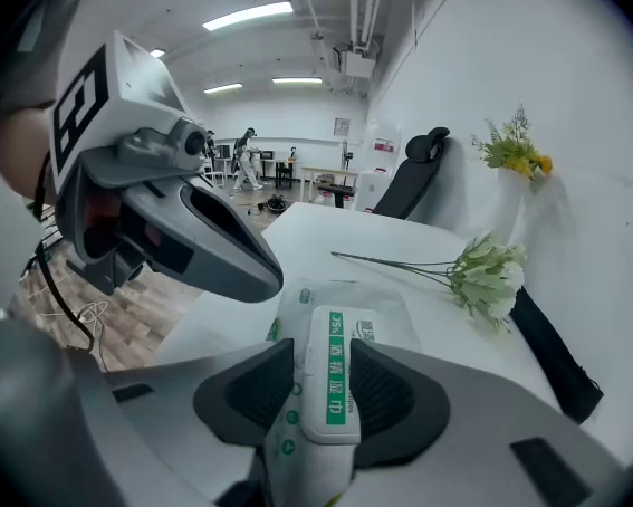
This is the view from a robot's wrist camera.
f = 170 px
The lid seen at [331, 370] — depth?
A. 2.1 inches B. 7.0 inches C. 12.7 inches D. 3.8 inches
D
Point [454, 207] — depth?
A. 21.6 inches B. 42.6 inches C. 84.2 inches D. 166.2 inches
A
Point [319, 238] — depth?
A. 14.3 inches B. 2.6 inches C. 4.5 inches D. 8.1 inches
A
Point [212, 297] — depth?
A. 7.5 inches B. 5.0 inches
A
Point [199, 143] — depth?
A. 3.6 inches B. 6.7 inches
A
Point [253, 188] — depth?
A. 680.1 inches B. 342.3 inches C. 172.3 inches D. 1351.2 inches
C
